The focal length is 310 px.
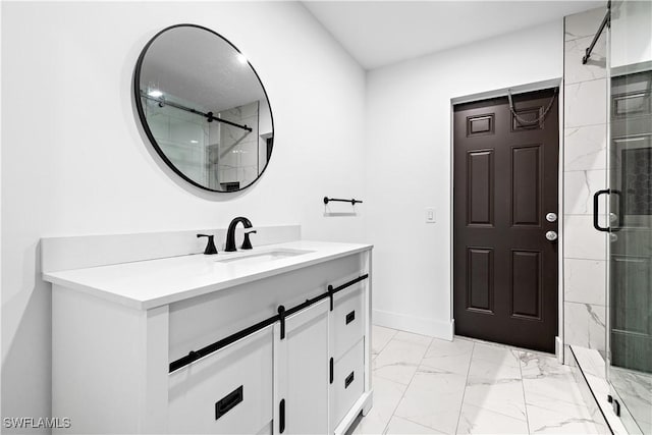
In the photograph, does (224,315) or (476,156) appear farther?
(476,156)

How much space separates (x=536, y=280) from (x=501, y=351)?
58 cm

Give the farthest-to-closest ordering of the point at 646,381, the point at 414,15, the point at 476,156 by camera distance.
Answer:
1. the point at 476,156
2. the point at 414,15
3. the point at 646,381

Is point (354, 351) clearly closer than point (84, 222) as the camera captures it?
No

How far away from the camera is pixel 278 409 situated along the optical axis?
0.98 meters

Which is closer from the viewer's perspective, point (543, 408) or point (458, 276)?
point (543, 408)

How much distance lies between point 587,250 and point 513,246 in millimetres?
424

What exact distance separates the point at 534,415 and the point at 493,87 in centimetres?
211

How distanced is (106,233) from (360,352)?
118cm

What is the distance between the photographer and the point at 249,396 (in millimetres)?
879

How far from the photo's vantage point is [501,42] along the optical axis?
89.8 inches

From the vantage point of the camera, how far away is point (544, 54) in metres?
2.14

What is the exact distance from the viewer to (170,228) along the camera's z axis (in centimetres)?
122

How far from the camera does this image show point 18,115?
0.84 m

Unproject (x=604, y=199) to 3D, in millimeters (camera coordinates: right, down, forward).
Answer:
(1780, -117, 1968)

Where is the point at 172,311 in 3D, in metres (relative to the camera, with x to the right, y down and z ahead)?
(-0.33, 0.20, 0.67)

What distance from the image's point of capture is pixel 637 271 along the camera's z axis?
50.7 inches

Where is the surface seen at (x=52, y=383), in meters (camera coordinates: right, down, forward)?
(-0.78, 0.47, 0.88)

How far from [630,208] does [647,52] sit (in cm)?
62

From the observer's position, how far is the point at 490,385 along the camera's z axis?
1.79 m

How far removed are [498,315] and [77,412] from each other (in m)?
2.55

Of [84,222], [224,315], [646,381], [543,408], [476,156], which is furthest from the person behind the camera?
[476,156]

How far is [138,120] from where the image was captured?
111 cm
